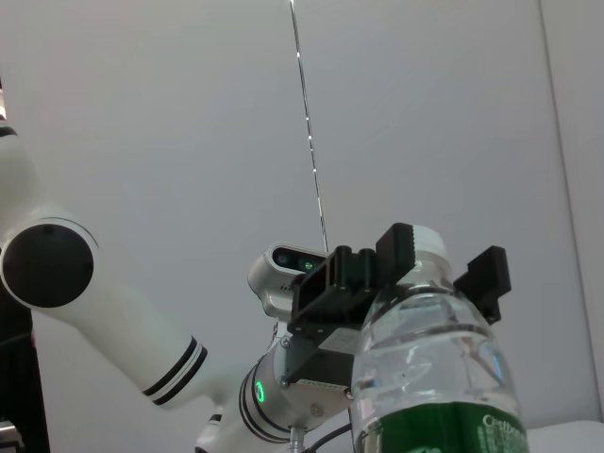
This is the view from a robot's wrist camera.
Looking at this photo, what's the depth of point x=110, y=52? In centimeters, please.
78.0 centimeters
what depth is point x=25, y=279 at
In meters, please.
0.421 meters
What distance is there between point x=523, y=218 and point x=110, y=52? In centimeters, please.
62.5 centimeters
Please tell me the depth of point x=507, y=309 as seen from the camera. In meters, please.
0.834 meters
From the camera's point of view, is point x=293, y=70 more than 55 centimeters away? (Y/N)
Y
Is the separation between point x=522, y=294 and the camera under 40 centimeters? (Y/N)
N
